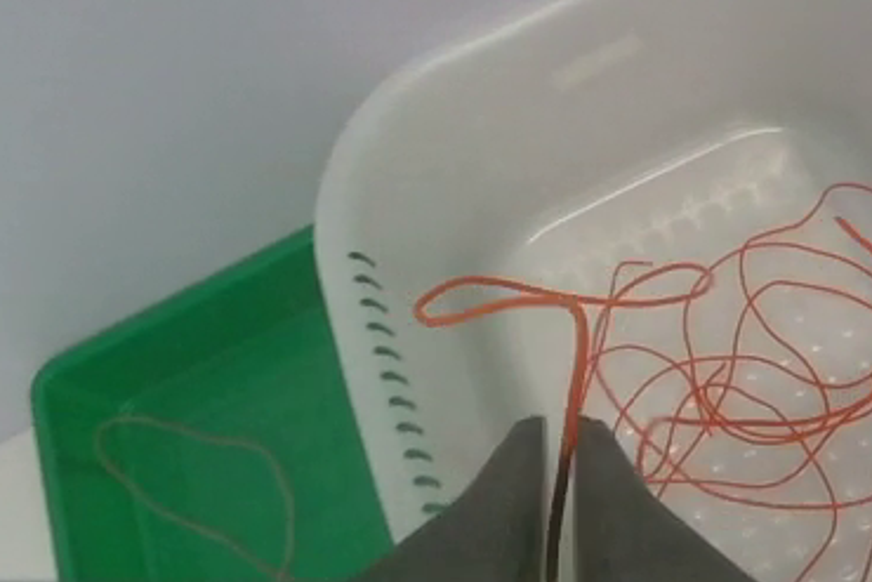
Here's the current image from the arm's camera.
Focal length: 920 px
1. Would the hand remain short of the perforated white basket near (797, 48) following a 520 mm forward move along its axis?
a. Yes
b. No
b. No
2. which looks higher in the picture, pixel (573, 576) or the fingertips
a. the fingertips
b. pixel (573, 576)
a. the fingertips
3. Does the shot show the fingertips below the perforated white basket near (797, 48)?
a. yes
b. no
a. yes
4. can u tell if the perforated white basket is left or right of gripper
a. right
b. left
a. right
